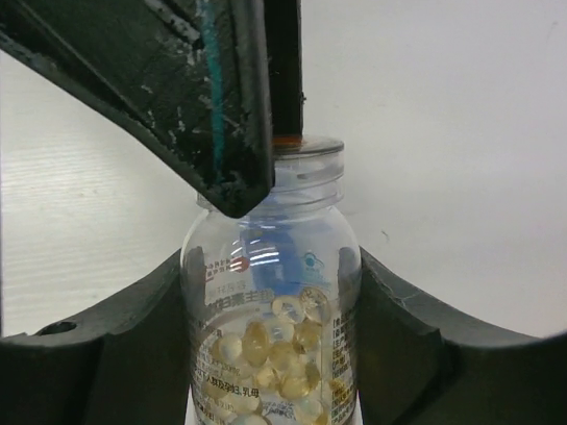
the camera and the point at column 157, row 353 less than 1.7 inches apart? No
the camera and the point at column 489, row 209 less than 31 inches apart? Yes
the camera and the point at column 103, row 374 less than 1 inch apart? No
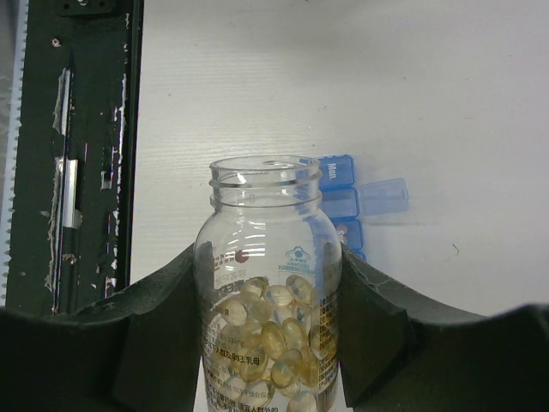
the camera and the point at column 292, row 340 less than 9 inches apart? Yes
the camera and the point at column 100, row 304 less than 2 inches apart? No
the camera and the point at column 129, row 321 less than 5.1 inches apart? Yes
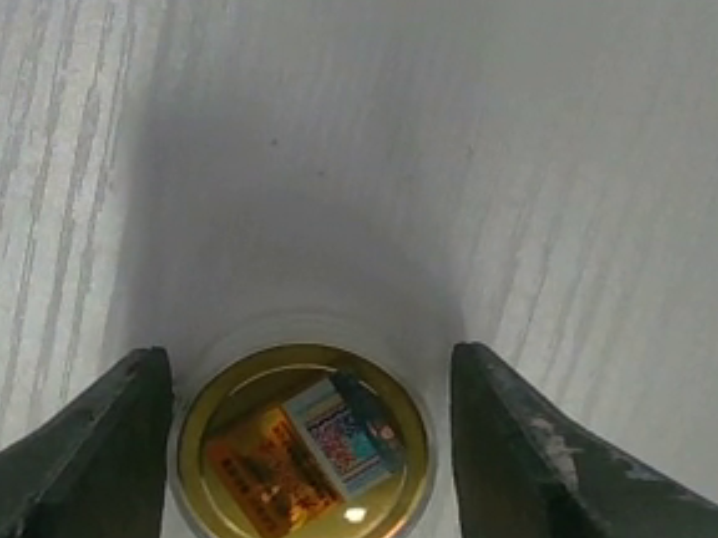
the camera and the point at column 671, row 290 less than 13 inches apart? Yes
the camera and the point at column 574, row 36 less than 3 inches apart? No
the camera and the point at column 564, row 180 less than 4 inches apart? No
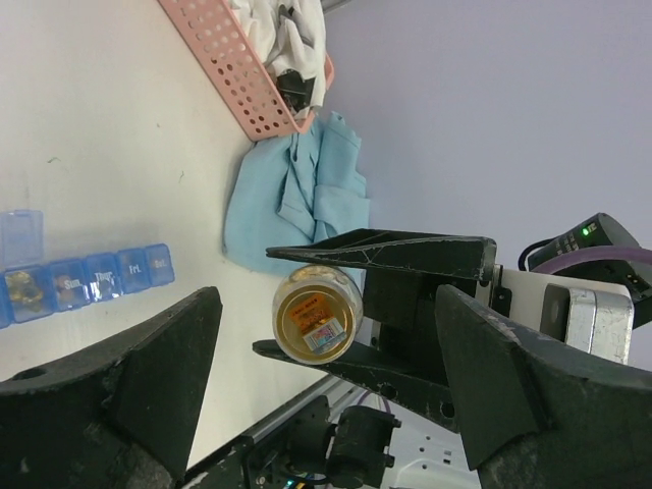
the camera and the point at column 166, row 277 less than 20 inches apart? Yes
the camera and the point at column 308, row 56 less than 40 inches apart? Yes
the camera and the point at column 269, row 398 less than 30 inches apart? Yes
